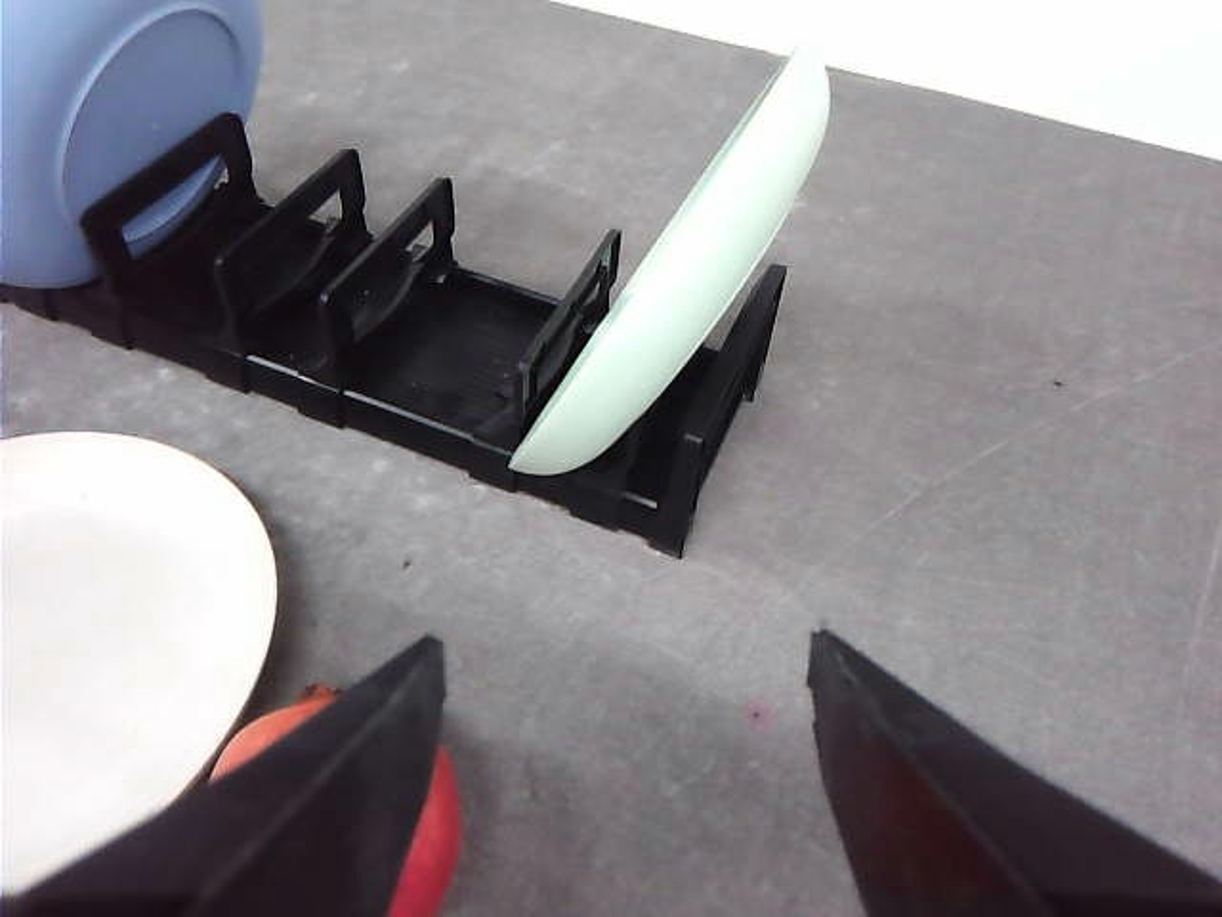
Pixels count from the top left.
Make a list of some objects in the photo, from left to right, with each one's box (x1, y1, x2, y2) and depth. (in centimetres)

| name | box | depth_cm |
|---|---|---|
| white plate | [0, 434, 277, 892] | 35.2 |
| blue bowl | [0, 0, 262, 288] | 35.3 |
| black dish rack | [0, 115, 785, 556] | 44.3 |
| white plate | [510, 48, 831, 476] | 26.3 |

